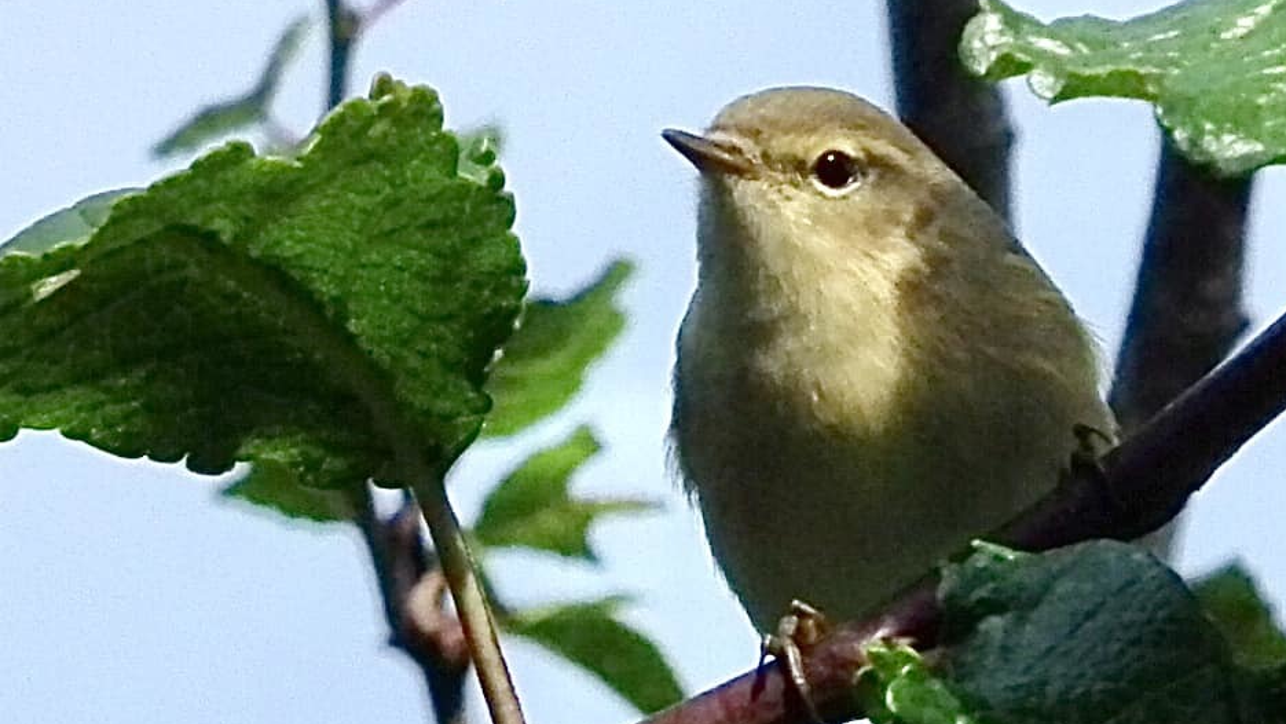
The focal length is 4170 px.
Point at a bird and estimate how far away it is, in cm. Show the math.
Position in the image: (861, 358)
Opposite edges: (816, 88), (898, 589)
Apparent size = √((898 - 816)² + (589 - 88)²) = 508 px
Real size ≈ 6.2 cm
Distance from the camera = focal length × real size / apparent size = 4170 × 6.2 / 508 = 50.9 cm
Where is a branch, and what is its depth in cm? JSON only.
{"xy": [1187, 245], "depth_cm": 48.1}
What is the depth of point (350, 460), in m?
0.287
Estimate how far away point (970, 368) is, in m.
0.494
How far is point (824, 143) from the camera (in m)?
0.564
